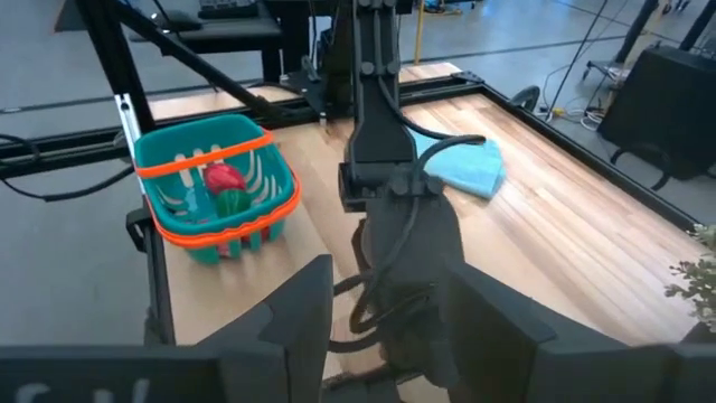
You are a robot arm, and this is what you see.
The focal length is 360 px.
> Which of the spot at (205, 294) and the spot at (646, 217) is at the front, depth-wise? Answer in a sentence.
The spot at (205, 294) is closer to the camera.
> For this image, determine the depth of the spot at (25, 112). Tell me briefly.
Roughly 215 cm from the viewpoint.
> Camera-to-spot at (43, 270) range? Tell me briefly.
Around 132 cm.
